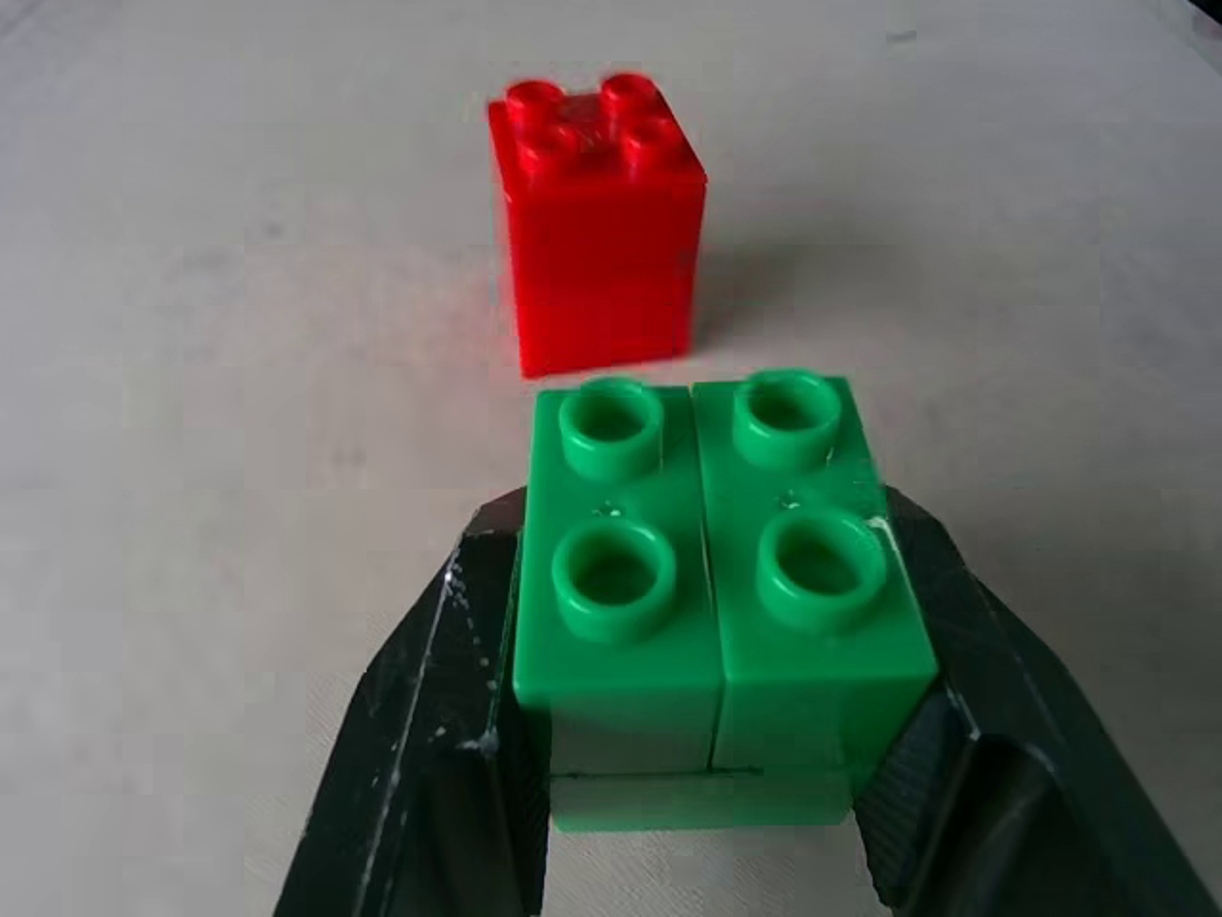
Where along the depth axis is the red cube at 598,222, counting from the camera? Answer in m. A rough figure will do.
around 0.12 meters

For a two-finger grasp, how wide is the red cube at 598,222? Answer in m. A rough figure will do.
around 0.03 meters

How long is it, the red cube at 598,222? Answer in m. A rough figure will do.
around 0.05 meters

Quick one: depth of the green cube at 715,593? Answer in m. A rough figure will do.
around 0.06 meters

